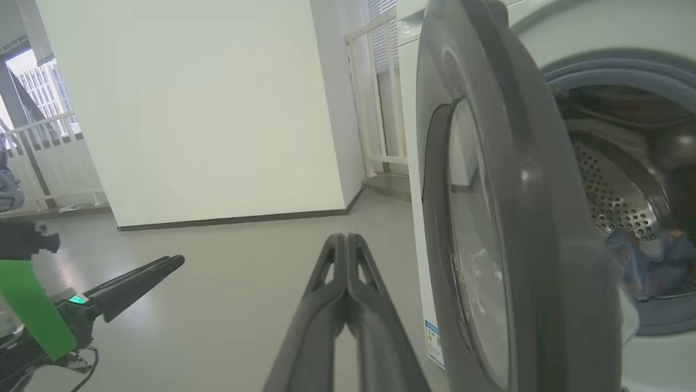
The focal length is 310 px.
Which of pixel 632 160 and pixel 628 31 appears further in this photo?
pixel 632 160

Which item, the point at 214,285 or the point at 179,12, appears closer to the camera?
the point at 214,285

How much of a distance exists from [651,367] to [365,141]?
180.7cm

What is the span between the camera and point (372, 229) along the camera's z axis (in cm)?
156.1

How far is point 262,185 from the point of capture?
1859mm

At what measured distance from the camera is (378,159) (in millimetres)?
2029

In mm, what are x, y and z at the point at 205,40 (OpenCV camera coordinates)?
(-731, -796, 1530)

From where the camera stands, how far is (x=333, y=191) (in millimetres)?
1858

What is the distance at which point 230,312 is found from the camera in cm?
105.6

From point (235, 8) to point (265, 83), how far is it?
0.372 metres

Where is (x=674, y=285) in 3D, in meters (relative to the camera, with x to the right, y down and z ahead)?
(0.423, 0.116, 0.398)

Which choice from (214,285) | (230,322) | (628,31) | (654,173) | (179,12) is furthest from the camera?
(179,12)

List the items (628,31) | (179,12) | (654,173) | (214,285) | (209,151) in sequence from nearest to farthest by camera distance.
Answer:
(628,31) → (654,173) → (214,285) → (179,12) → (209,151)

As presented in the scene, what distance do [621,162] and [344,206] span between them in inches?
55.94

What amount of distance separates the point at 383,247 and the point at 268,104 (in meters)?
1.018

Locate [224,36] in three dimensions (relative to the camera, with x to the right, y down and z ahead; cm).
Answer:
(-62.5, -80.5, 151.6)

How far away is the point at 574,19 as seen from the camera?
320 mm

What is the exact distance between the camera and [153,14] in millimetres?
1502

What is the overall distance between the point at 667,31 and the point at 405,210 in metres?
1.475

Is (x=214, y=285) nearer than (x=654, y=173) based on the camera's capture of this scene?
No

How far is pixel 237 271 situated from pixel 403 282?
742mm

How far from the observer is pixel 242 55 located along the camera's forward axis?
61.59 inches

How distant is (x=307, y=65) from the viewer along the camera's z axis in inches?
58.83
